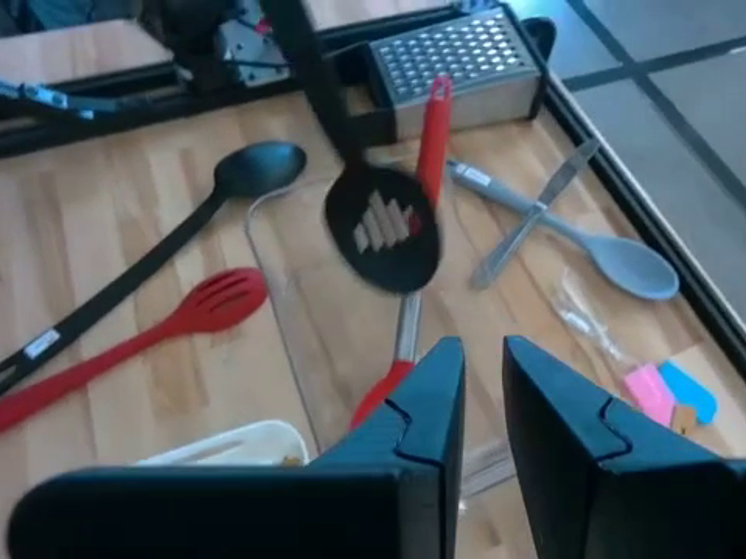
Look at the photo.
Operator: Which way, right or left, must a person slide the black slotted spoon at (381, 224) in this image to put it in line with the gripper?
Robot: right
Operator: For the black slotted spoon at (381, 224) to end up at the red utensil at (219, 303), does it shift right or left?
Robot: left
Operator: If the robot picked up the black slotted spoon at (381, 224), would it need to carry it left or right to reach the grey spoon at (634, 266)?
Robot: right
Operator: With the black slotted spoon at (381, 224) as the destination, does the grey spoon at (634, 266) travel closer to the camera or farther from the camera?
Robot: closer
